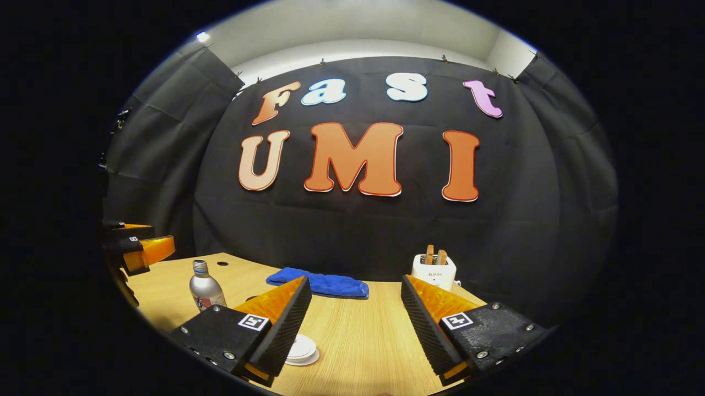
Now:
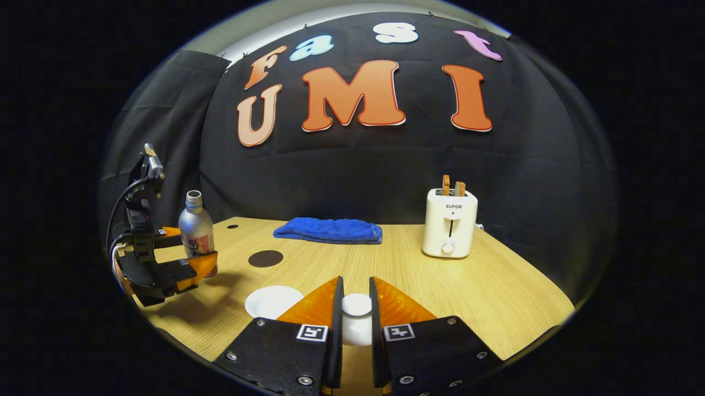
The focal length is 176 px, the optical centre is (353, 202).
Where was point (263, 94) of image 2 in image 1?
[270, 138]
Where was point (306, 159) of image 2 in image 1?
[304, 214]
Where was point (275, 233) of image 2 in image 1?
[268, 280]
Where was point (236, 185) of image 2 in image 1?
[229, 224]
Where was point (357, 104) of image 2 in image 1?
[359, 171]
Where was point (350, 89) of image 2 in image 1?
[354, 153]
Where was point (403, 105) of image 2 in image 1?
[401, 175]
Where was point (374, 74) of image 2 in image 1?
[379, 139]
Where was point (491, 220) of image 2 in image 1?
[468, 277]
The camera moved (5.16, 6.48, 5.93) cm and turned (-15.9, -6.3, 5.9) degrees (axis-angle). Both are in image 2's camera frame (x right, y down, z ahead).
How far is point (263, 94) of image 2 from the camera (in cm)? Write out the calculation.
In image 1: (270, 138)
Lens distortion: too large to triangulate
Depth by eye ≈ 58.9 cm
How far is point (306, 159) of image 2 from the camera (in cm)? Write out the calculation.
In image 1: (304, 214)
Lens distortion: too large to triangulate
Depth by eye ≈ 61.6 cm
